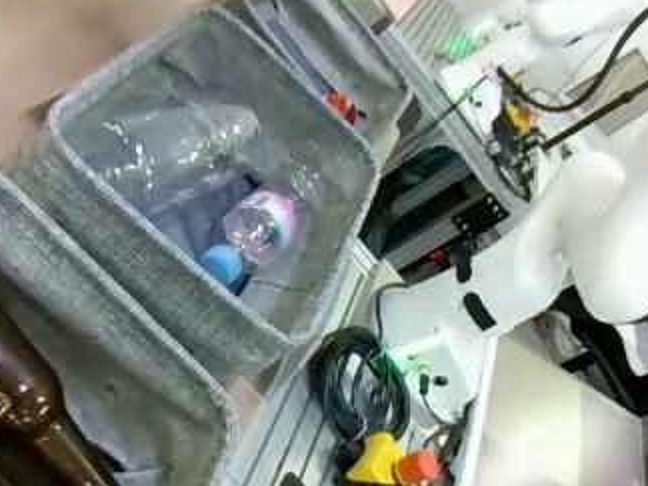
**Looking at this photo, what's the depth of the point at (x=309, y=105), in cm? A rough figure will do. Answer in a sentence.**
The point at (x=309, y=105) has a depth from the camera of 67 centimeters.

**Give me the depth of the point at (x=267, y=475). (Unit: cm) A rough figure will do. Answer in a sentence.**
The point at (x=267, y=475) appears at a camera distance of 71 centimeters.

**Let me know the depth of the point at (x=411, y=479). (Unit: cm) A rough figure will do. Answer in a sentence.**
From the viewpoint of this photo, the point at (x=411, y=479) is 77 centimeters away.

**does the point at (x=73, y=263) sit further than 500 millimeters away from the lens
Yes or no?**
no

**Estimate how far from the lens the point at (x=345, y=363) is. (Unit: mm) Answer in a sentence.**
In this image, the depth of the point at (x=345, y=363) is roughly 883 millimeters.

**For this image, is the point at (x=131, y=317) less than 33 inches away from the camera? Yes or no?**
yes

